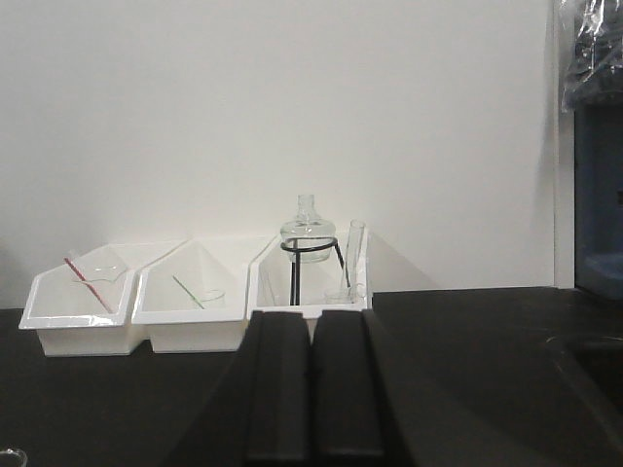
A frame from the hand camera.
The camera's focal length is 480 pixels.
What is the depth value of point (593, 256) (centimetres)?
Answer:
74.3 centimetres.
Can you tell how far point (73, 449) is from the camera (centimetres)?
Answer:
46.8 centimetres.
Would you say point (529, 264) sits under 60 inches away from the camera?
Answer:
Yes.
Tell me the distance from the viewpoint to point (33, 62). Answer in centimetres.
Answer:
82.8 centimetres.
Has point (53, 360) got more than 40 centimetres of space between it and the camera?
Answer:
Yes.
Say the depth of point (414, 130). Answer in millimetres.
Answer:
776 millimetres.
